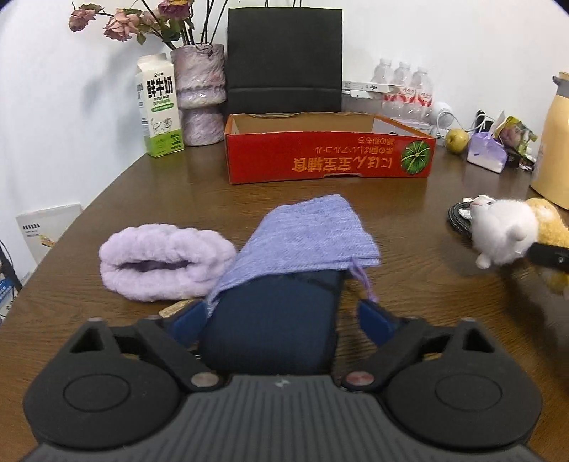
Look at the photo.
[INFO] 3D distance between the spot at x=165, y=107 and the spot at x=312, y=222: 0.461 m
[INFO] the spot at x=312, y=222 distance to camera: 0.204 m
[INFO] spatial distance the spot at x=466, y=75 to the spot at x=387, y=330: 0.930 m
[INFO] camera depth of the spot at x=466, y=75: 0.588 m
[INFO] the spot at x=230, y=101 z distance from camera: 0.516 m
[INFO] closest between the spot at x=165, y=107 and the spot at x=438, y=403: The spot at x=438, y=403
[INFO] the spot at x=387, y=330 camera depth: 0.103 m
